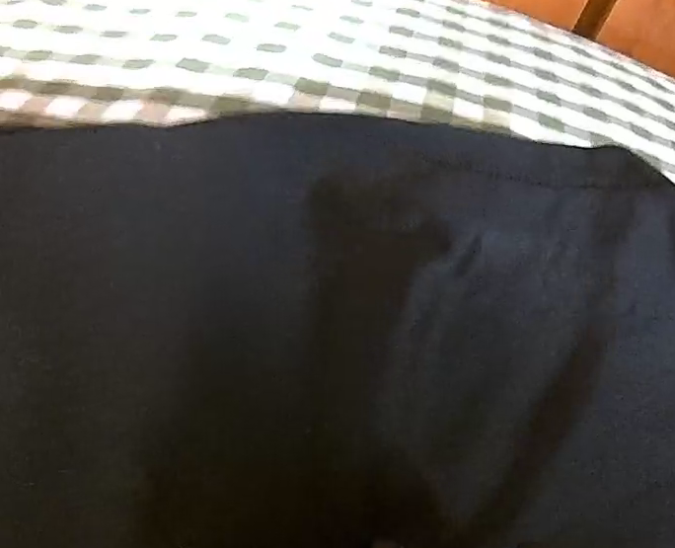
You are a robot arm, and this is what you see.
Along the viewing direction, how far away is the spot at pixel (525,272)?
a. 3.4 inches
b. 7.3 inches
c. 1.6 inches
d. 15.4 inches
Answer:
b. 7.3 inches
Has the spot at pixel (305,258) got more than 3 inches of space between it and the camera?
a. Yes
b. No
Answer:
a. Yes
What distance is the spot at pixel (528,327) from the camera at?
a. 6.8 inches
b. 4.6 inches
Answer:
a. 6.8 inches
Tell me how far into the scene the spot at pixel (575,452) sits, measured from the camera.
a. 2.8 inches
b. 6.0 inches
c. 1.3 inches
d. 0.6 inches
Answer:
b. 6.0 inches
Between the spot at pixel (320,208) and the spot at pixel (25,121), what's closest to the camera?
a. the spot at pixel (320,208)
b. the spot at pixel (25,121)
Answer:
a. the spot at pixel (320,208)
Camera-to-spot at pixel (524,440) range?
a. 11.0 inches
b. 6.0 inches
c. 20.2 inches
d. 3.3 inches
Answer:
b. 6.0 inches
